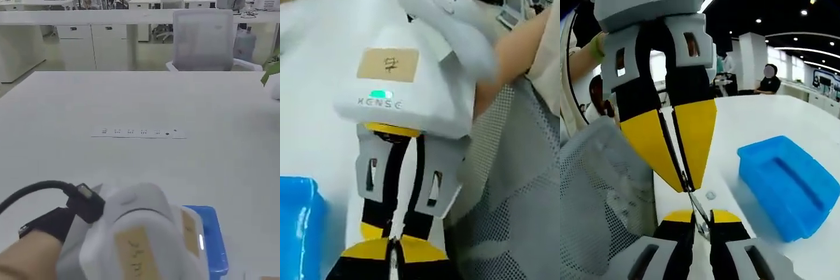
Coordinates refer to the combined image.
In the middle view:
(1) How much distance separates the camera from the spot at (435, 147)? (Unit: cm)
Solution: 13.7 cm.
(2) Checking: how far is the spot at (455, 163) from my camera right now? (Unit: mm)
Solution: I'd estimate 136 mm.
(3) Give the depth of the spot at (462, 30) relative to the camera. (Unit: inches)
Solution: Close to 2.5 in.
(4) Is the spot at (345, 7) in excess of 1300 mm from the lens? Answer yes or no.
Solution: no
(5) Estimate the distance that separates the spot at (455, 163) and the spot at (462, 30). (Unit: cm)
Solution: The distance is about 9.2 cm.
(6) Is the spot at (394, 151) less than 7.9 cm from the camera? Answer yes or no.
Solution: no
